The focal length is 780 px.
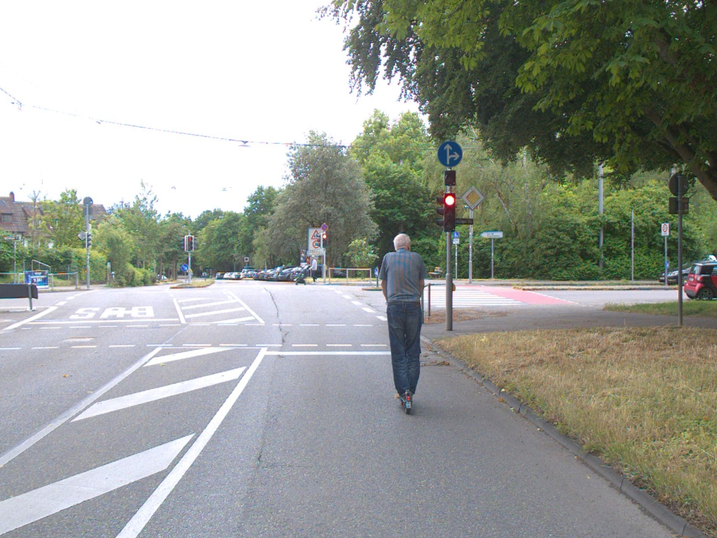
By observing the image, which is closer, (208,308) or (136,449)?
(136,449)

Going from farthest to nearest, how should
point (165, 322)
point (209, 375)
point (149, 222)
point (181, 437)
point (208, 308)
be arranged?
point (149, 222) > point (208, 308) > point (165, 322) > point (209, 375) > point (181, 437)

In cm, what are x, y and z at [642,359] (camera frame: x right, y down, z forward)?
(357, 108, 970)

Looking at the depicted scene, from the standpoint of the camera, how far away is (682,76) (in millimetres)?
11331

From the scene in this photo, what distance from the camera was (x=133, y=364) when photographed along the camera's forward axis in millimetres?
12509

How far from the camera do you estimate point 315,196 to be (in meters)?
57.9

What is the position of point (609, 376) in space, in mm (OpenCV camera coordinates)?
(2780, 1137, 8560)

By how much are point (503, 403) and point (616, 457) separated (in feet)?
10.5

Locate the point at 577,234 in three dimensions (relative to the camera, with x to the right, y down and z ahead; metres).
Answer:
(13.71, -2.07, 48.49)

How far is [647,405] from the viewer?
690 centimetres

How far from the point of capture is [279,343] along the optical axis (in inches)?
625

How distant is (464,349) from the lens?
41.8 feet

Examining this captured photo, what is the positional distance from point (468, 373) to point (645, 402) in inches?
182

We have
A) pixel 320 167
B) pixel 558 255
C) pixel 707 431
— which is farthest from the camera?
pixel 320 167

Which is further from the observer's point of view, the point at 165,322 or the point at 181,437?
the point at 165,322

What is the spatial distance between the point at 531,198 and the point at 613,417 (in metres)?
43.1

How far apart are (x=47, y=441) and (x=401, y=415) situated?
3.53m

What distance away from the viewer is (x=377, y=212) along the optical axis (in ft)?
220

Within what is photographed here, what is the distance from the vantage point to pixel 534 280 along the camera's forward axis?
45.1 meters

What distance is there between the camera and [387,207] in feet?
223

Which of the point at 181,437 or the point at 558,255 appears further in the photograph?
the point at 558,255

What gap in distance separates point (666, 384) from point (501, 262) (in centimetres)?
4256

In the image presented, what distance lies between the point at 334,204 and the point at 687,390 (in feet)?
174
